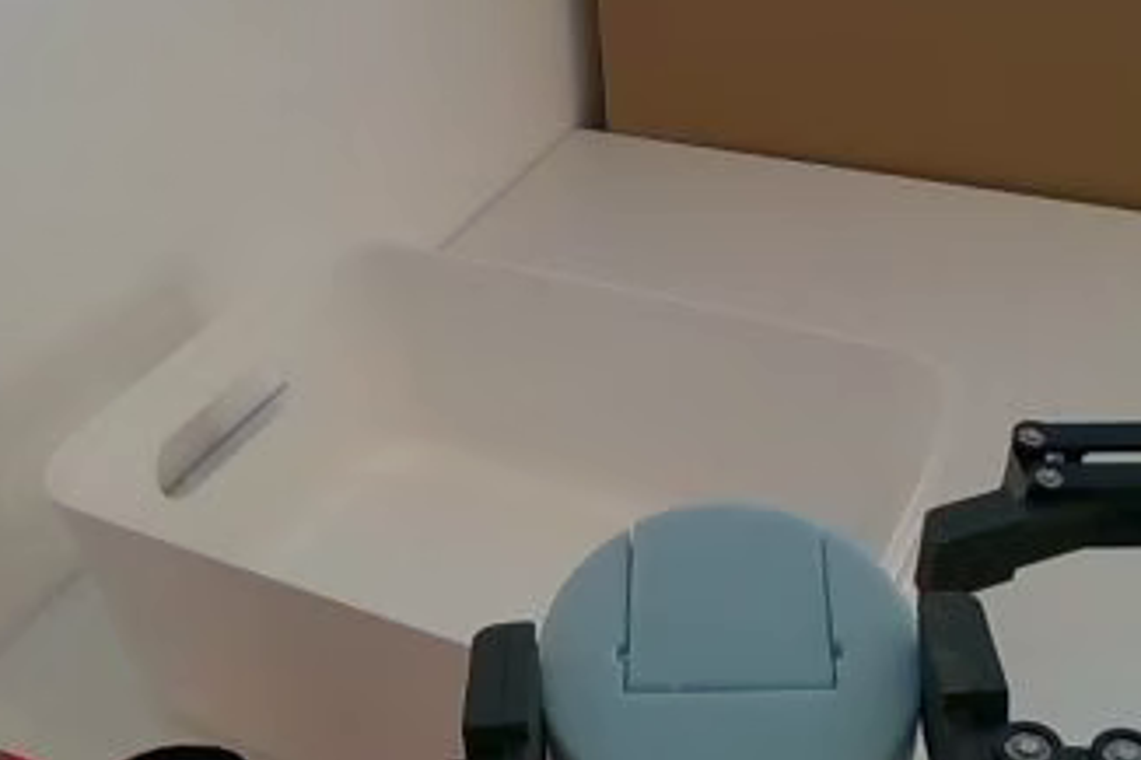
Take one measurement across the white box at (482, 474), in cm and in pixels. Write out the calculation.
Real size: about 28.0 cm
Edge pixels: (124, 636), (804, 330)
Apparent size = sqrt((804 - 124)^2 + (636 - 330)^2) = 746 px
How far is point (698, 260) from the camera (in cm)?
80.7
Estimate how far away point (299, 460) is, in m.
0.621
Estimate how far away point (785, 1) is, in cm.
86.5
